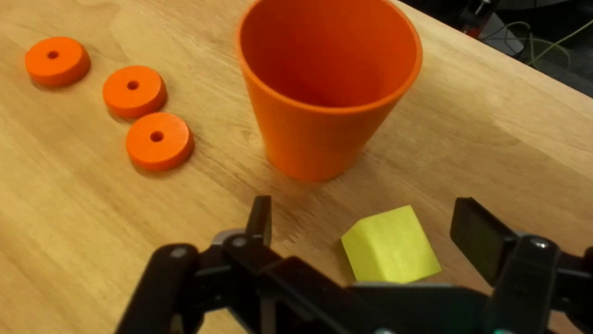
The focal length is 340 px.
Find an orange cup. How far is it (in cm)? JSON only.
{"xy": [330, 51], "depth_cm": 18.7}
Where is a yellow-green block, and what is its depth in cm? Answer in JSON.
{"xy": [392, 256], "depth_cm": 15.7}
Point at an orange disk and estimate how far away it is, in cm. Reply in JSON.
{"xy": [56, 58], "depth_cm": 22.1}
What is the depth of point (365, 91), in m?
0.19
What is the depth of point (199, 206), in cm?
19.2
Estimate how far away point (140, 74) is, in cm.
22.0
